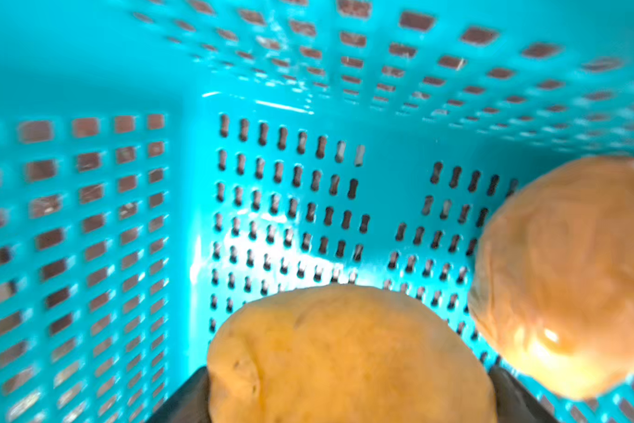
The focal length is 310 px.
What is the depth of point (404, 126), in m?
0.14
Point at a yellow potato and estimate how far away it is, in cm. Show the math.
Location: (351, 390)
Edges: (210, 381), (489, 381)
Size in pixels = 489 - 210 = 279 px
Real size ≈ 7.2 cm
Depth = focal length · real size / size in pixels = 310 · 7.2 / 279 = 8.0 cm
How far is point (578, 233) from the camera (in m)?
0.10
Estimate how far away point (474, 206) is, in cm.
14.7
